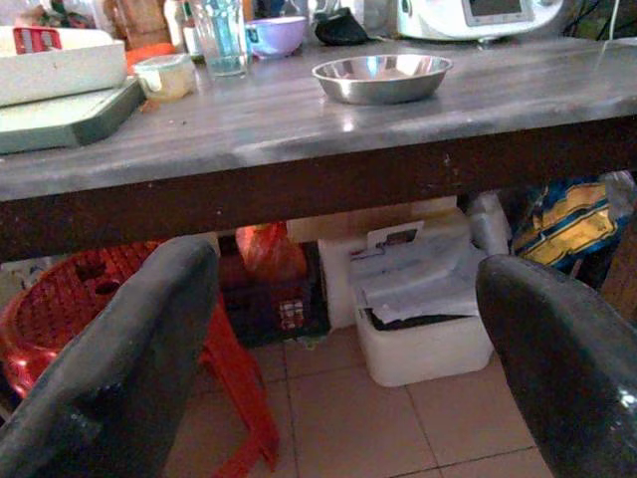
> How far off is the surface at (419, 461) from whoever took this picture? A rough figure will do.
The surface at (419, 461) appears at a camera distance of 0.83 m.
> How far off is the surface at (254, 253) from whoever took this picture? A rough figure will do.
The surface at (254, 253) appears at a camera distance of 1.00 m.
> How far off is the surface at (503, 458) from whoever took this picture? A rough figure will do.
The surface at (503, 458) appears at a camera distance of 0.82 m.
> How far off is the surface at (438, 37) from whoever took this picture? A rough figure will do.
The surface at (438, 37) appears at a camera distance of 0.73 m.
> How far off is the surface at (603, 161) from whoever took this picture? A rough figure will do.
The surface at (603, 161) appears at a camera distance of 0.45 m.
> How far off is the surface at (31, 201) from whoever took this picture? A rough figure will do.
The surface at (31, 201) appears at a camera distance of 0.36 m.
